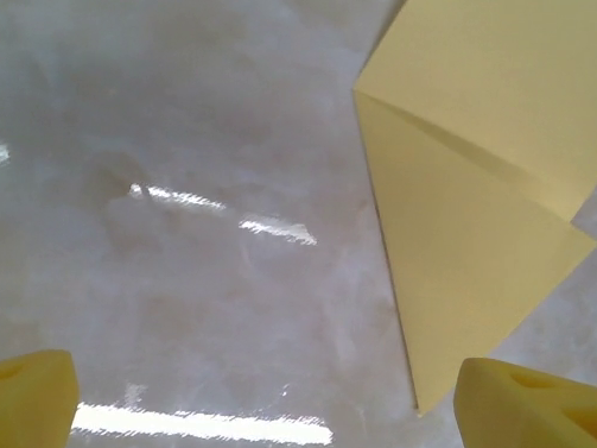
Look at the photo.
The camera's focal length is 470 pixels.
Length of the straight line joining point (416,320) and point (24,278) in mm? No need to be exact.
137
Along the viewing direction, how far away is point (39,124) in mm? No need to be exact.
121
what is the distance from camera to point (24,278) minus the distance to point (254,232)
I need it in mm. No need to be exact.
-28
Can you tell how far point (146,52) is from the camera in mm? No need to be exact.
130
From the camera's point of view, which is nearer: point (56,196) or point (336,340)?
point (56,196)
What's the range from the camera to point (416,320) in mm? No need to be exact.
185
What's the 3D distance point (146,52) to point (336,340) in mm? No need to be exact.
115
